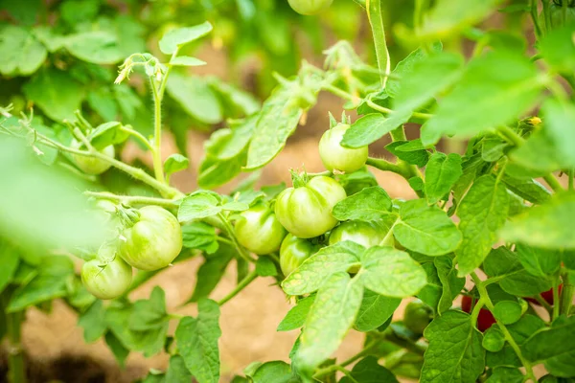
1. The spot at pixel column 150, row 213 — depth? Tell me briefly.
The spot at pixel column 150, row 213 lies at roughly 69.5 cm from the camera.
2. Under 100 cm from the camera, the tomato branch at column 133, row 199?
yes
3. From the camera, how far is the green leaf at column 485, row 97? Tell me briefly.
From the lens, the green leaf at column 485, row 97 is about 50.3 cm away.
